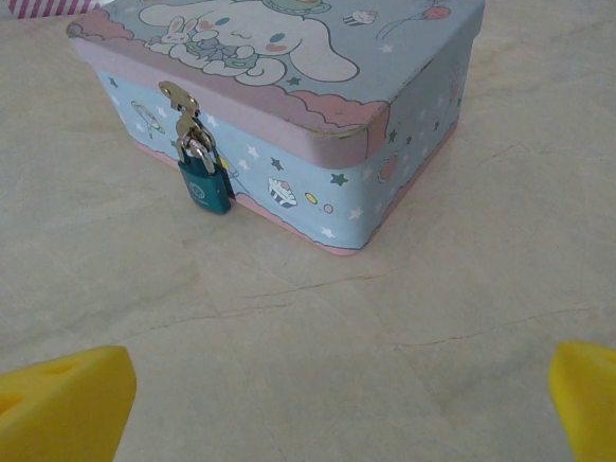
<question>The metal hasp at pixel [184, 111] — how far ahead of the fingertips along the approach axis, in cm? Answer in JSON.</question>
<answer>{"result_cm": 11.6}</answer>
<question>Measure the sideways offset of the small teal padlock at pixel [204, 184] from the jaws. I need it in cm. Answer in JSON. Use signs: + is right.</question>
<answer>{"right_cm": -6.6}</answer>
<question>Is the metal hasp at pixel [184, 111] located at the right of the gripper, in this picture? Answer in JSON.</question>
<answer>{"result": false}</answer>
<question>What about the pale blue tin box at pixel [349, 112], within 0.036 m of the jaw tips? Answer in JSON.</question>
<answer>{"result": false}</answer>
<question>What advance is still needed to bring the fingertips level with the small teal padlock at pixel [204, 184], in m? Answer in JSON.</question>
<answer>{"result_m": 0.121}</answer>
